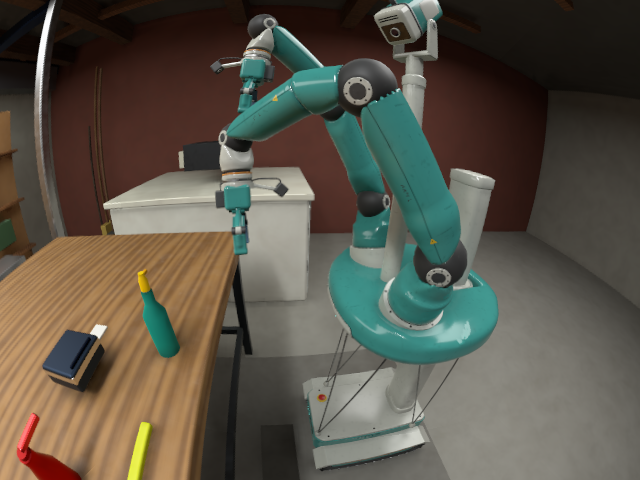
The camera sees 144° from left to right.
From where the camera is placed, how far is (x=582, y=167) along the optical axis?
263.8 centimetres

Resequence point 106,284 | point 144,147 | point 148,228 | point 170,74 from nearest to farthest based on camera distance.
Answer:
1. point 106,284
2. point 148,228
3. point 170,74
4. point 144,147

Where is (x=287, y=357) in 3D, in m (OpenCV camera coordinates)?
(-0.211, 0.762, 1.526)

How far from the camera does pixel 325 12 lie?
2.270 metres

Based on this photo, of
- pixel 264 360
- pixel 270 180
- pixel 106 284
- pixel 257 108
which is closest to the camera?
pixel 257 108

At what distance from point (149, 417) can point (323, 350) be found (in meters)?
1.375

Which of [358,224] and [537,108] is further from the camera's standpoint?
[537,108]

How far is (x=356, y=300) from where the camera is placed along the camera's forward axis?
24.00 inches

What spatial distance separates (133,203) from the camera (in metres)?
1.507

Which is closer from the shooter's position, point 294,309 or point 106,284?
point 106,284

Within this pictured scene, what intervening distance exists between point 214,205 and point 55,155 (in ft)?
11.679

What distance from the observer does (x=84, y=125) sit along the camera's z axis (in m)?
2.231

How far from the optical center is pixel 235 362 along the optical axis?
3.820 feet

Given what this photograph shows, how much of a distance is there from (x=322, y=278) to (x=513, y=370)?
1.885 meters

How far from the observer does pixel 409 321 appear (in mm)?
503

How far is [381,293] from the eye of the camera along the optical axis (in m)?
0.630

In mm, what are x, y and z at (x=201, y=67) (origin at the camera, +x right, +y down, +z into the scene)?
(-1427, -2077, 2347)

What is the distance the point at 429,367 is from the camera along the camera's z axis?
81.9 cm

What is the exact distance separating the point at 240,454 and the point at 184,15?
165.46 inches

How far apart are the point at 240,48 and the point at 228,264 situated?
282.3cm

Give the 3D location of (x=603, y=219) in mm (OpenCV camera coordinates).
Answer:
(4700, -340, 2310)

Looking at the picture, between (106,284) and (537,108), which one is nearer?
(106,284)

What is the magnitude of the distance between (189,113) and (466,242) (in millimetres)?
3181
